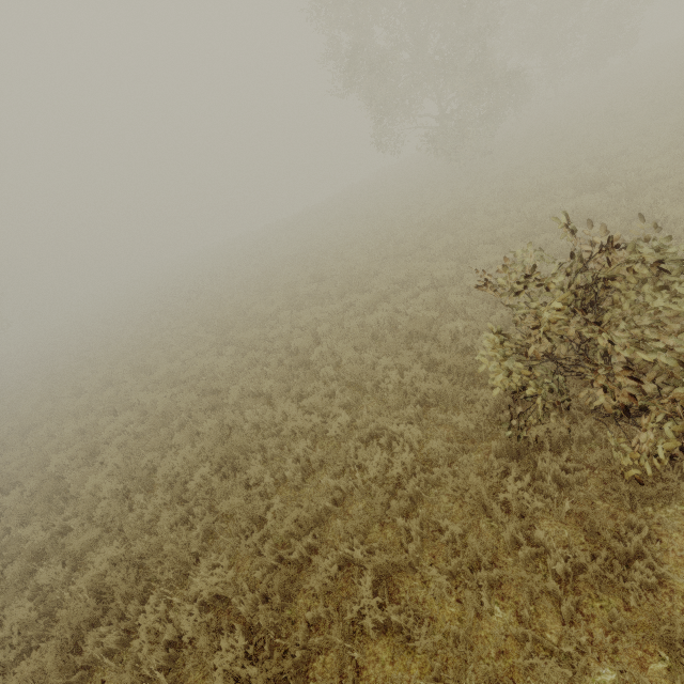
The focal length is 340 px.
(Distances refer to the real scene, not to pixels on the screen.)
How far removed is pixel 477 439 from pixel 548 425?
1235 mm

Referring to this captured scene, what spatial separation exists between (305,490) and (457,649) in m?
3.39

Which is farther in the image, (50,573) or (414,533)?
(50,573)

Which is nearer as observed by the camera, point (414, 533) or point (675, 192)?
point (414, 533)

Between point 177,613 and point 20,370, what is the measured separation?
104ft

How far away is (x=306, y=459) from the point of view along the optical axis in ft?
22.9

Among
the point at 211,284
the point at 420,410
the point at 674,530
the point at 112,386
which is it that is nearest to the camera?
the point at 674,530

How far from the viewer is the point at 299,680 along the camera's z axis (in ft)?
13.0

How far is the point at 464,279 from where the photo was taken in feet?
31.9

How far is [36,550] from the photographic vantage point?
759cm

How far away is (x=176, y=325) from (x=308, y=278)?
27.7 ft

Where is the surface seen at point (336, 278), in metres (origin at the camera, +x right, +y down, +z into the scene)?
(-0.26, -2.77, 14.88)

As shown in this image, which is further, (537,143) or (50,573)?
(537,143)

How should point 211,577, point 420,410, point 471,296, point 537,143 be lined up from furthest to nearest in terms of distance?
point 537,143 → point 471,296 → point 420,410 → point 211,577

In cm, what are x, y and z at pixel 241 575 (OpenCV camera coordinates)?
(-159, 367, 538)

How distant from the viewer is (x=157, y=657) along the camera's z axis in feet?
14.9

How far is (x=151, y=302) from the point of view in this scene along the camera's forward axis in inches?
1112

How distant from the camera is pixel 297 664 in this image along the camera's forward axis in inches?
159

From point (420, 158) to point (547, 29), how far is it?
11892 mm

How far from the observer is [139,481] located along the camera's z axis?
8.34 m

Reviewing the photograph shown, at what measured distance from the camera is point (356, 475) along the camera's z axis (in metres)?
5.56
